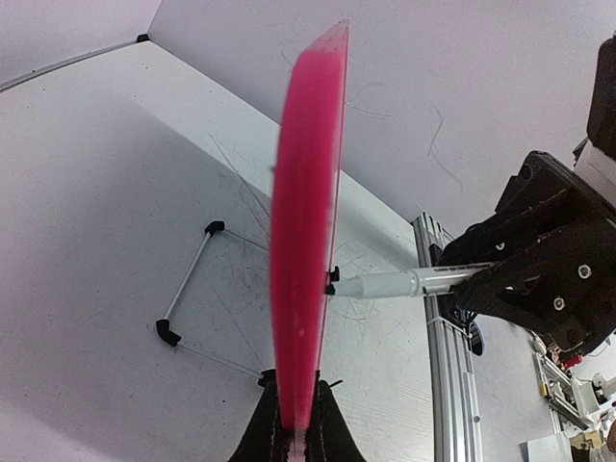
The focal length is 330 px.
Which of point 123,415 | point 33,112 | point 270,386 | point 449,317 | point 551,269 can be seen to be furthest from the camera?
point 449,317

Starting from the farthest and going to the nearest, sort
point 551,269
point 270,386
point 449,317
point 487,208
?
point 487,208 > point 449,317 > point 551,269 > point 270,386

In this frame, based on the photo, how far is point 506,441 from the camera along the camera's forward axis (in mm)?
412

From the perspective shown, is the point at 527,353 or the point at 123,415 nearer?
the point at 123,415

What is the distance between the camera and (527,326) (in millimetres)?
127

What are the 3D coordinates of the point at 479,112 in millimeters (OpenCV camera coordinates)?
(368, -230, 573)

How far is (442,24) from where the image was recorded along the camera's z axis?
1.622 feet

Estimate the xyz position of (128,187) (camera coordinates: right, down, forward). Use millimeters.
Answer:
(-191, -42, 330)

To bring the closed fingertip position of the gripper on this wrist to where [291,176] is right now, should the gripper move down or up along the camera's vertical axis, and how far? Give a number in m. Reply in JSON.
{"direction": "up", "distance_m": 0.058}

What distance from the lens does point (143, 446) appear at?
18.5 centimetres

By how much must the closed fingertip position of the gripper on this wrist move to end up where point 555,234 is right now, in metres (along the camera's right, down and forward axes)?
(0.104, -0.048, 0.012)

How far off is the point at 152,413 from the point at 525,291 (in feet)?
0.853

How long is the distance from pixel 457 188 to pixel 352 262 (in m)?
0.364

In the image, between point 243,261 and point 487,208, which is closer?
point 243,261

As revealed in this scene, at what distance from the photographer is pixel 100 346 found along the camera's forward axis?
0.707ft

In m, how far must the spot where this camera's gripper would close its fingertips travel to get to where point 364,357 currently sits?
0.311

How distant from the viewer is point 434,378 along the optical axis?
0.419m

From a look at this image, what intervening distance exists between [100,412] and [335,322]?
27.8 cm

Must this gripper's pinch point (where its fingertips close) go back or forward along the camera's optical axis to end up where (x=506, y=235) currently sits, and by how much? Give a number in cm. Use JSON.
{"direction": "forward", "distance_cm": 3.2}

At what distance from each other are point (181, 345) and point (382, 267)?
1.189ft

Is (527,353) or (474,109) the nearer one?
(474,109)

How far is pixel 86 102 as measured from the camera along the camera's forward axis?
36.4cm

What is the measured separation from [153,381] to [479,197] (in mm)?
726

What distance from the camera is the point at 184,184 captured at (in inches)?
15.16

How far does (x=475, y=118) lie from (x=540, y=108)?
0.521 feet

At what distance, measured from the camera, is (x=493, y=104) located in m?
0.558

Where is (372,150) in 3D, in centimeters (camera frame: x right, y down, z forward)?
(15.2, -15.6, 66.6)
